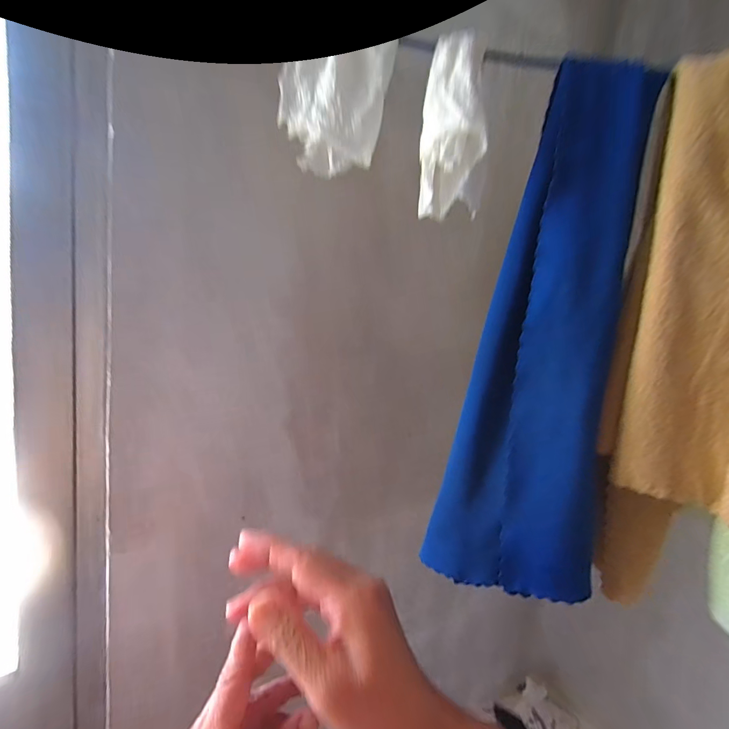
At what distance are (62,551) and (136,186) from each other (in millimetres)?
408

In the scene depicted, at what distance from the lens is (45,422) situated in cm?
40.5

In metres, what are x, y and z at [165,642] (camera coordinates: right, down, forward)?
(-0.217, 0.303, 0.418)

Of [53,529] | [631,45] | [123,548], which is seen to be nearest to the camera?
[123,548]

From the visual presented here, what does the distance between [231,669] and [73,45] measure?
54.9 cm

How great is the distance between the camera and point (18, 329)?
0.39 m

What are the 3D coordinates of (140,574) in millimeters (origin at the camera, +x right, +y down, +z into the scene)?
(-226, 213, 387)

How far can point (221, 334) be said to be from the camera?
384 millimetres

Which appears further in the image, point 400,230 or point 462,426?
point 400,230

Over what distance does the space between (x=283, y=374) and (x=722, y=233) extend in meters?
0.38

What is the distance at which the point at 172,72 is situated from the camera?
322 millimetres

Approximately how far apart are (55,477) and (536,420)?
1.613 feet

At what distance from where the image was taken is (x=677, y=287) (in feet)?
0.86

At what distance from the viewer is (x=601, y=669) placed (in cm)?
75.0

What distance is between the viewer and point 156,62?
0.31 m

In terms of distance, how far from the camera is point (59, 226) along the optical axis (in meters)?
0.39

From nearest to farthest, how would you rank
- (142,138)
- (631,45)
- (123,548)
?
(142,138)
(123,548)
(631,45)

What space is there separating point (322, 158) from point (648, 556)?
43.8 centimetres

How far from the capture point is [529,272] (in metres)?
0.29

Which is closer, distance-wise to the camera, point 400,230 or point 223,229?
point 223,229

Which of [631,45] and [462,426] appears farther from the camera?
[631,45]

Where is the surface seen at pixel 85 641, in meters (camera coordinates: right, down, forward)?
(-0.342, 0.340, 0.470)

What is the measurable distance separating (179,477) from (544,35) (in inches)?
29.49
